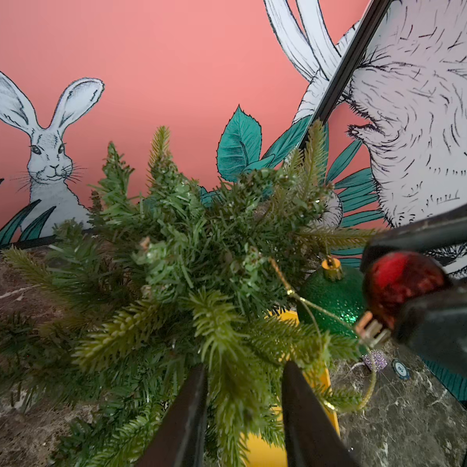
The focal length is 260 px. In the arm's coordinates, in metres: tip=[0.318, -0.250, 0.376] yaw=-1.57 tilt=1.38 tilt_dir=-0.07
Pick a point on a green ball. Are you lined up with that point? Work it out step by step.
Green ball: at (327, 301)
Spot straight below the gripper: below the image
Error right in the image ≈ 0.062 m
Error up in the image ≈ 0.058 m
Image right, in the arm's axes = (cos(yaw), sin(yaw)) = (cos(-1.57), sin(-1.57)) = (0.001, -1.000)
Image up, in the arm's axes = (-sin(yaw), cos(yaw)) = (1.000, 0.001)
Move = error right × image right + error up × image up = 0.062 × (0.001, -1.000) + 0.058 × (1.000, 0.001) = (0.058, -0.062) m
Target = tip + move = (0.318, -0.250) + (0.058, -0.062) = (0.376, -0.312) m
Distance to move = √(0.058² + (-0.062)²) = 0.085 m
Lined up (within 0.02 m)? 0.085 ≥ 0.02, so no
